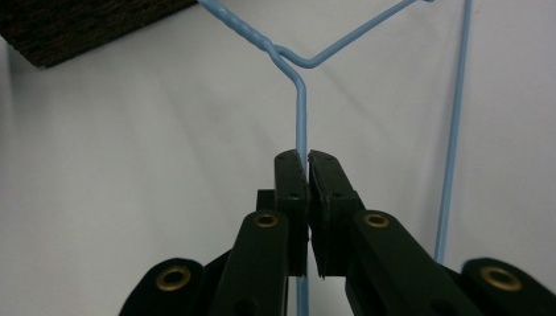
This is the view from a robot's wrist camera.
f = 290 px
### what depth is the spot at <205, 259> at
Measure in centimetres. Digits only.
16.4

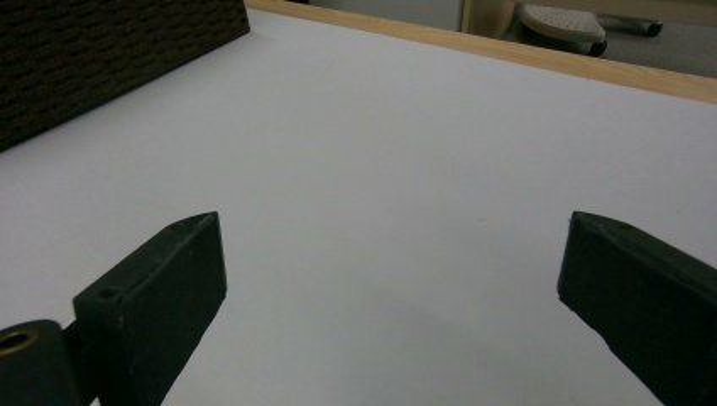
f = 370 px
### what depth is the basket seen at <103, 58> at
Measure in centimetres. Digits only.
37.8

